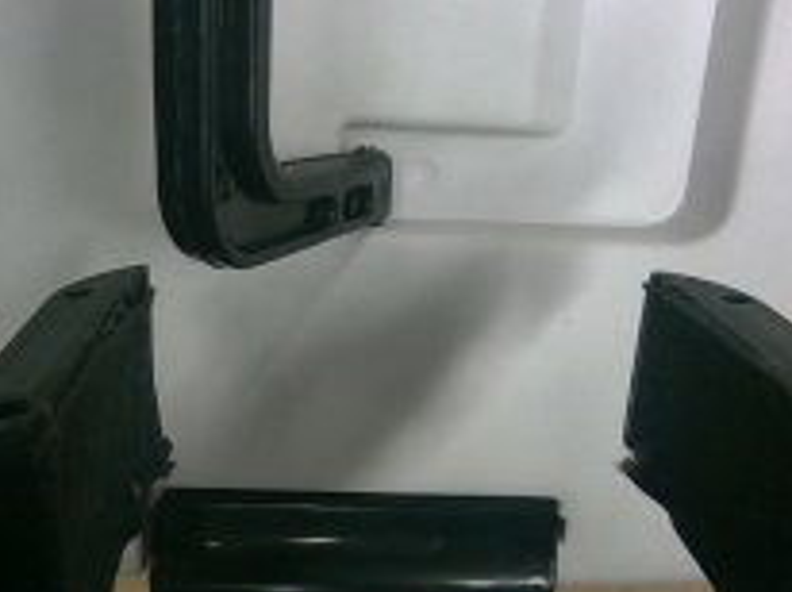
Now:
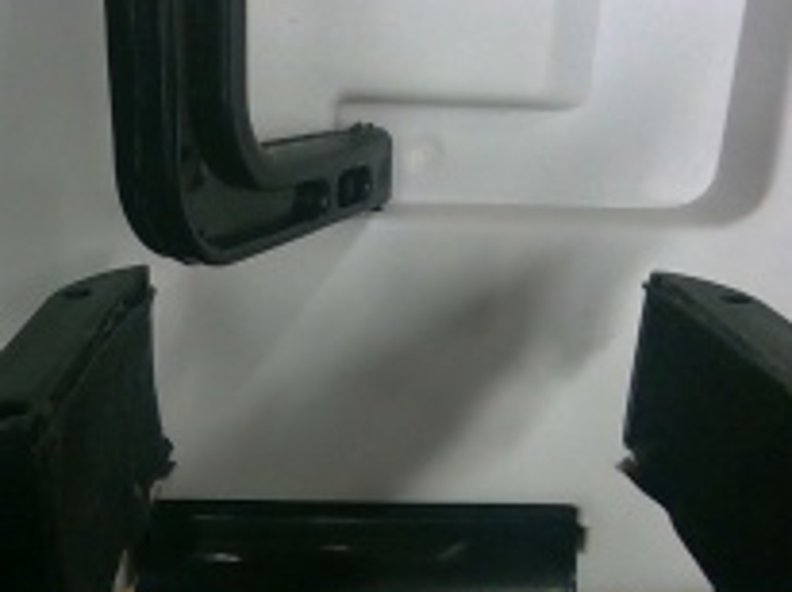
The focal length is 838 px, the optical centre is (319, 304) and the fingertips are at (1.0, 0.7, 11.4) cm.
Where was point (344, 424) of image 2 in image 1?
[343, 420]
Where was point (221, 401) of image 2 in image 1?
[232, 396]
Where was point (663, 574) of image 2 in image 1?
[643, 564]
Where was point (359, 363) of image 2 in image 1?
[359, 363]
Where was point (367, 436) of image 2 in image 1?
[364, 430]
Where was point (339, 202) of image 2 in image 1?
[345, 217]
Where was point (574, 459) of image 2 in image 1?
[556, 454]
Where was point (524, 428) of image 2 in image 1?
[509, 425]
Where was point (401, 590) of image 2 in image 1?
[394, 575]
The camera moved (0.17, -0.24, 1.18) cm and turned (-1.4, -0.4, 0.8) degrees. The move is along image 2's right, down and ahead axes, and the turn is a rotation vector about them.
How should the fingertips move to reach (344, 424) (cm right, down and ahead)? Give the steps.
Match in image 1: (343, 420)
Lens distortion: small
Without the rotation = (343, 420) rotated by (1.4, 0.4, -0.8) degrees = (350, 399)
Parallax in y = 399 − 424 = -25 px
Pixels from centre = 399 − 304 = 95 px
Depth = (focal length × move down − pixels from centre × move ahead) / parallax = (838 × (-0.24) − 95 × 1.18) / (-25) = (-201.12 − 112.1) / (-25) = -313.22 / (-25) = 12.5 cm
Right of the camera = (x − centre x) × depth / focal length = (344 − 319) × 12.5 / 838 = 0.4 cm
Down from the camera = (y − centre y) × depth / focal length = (424 − 304) × 12.5 / 838 = 1.8 cm
From the fingertips = (right, down, depth) − fingertips = (0.4, 1.8, 12.5) − (1.0, 0.7, 11.4) = (-0.6, 1.1, 1.1) cm
If I closed now, would that point be between the fingertips? maybe
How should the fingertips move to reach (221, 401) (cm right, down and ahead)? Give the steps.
Match in image 1: (232, 396)
Lens distortion: small
Without the rotation = (232, 396) rotated by (1.4, 0.4, -0.8) degrees = (239, 376)
Parallax in y = 376 − 401 = -25 px
Pixels from centre = 376 − 304 = 72 px
Depth = (focal length × move down − pixels from centre × move ahead) / parallax = (838 × (-0.24) − 72 × 1.18) / (-25) = (-201.12 − 84.96) / (-25) = -286.08 / (-25) = 11.4 cm
Right of the camera = (x − centre x) × depth / focal length = (221 − 319) × 11.4 / 838 = -1.3 cm
Down from the camera = (y − centre y) × depth / focal length = (401 − 304) × 11.4 / 838 = 1.3 cm
From the fingertips = (right, down, depth) − fingertips = (-1.3, 1.3, 11.4) − (1.0, 0.7, 11.4) = (-2.3, 0.6, 0.0) cm
If I closed now, would that point be between the fingertips? maybe
